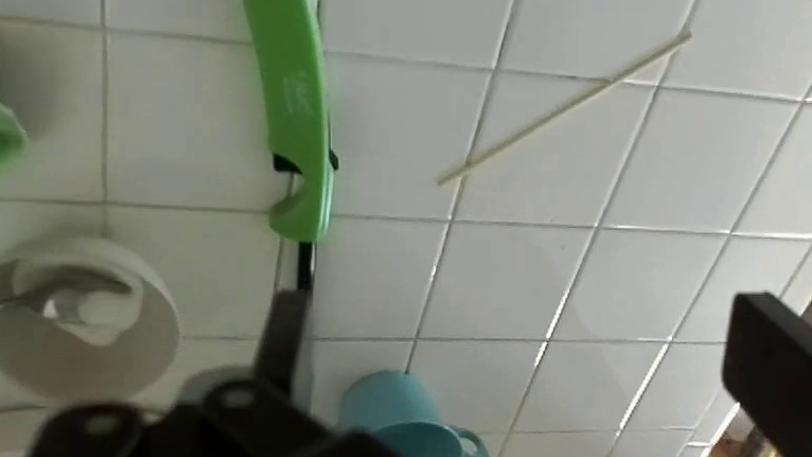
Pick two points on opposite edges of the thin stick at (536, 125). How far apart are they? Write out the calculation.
Real size: about 17.9 cm
Edges: (439, 183), (690, 35)
Size in the image = sqrt((690 - 439)^2 + (183 - 35)^2) = 291 px
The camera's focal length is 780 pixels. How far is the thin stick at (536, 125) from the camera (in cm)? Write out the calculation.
Distance from the camera = focal length * real size / size in the image = 780 * 17.9 / 291 = 48.0 cm
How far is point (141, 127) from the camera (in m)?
0.446
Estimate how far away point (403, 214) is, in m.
0.518
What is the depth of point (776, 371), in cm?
14.1
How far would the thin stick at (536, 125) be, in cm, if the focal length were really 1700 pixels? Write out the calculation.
Distance from the camera = focal length * real size / size in the image = 1700 * 17.9 / 291 = 104.6 cm
